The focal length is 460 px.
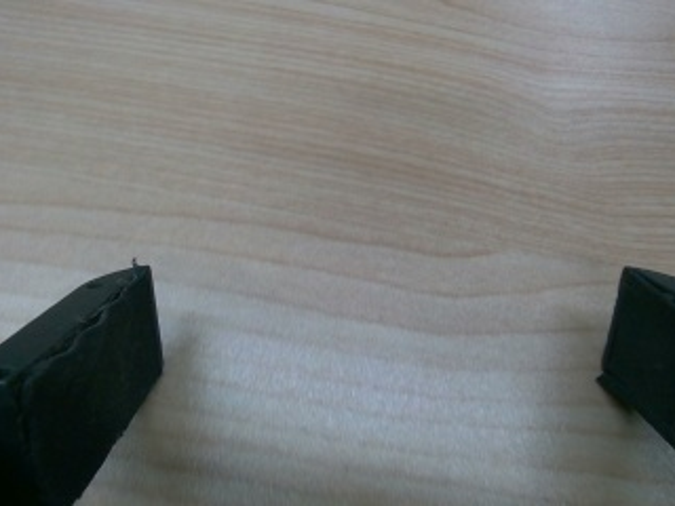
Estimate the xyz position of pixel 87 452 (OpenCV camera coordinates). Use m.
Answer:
(-0.036, 0.028, 0.065)

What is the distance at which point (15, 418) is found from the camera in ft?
0.172

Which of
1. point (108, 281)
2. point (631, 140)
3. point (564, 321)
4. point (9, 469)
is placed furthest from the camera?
point (631, 140)

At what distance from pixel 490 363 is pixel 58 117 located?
0.130 metres

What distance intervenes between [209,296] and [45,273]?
4.0cm

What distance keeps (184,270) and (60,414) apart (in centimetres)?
5.0

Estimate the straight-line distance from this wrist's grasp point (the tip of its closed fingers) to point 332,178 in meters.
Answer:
0.030

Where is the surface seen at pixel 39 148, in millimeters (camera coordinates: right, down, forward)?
(-80, -28, 123)

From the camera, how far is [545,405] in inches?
3.63

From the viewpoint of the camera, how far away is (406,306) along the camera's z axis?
10.2 cm

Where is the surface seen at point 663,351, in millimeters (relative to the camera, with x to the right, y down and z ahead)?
(52, 16, 72)

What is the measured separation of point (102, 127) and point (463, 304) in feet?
0.349

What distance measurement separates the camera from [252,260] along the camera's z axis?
107 millimetres

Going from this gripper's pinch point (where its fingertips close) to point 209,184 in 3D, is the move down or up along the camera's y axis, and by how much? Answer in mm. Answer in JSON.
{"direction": "up", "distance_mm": 26}

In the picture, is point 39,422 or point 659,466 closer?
point 39,422

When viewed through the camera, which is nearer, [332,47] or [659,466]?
[659,466]

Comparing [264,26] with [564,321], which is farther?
[264,26]

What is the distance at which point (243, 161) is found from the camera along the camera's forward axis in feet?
0.394

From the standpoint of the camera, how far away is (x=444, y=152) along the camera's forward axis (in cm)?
12.1

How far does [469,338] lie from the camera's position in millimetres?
98

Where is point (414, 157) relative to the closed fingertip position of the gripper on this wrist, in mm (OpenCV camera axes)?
(11, -34, 8)

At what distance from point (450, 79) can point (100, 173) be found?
0.329 ft

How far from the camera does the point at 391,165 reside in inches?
4.69

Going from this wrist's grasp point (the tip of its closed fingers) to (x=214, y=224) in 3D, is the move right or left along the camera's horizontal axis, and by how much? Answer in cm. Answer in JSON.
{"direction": "left", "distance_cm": 4.0}

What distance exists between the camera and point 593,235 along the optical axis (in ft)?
0.359

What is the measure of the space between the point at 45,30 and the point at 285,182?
0.324ft

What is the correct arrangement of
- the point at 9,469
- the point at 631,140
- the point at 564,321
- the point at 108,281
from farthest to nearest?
1. the point at 631,140
2. the point at 564,321
3. the point at 108,281
4. the point at 9,469
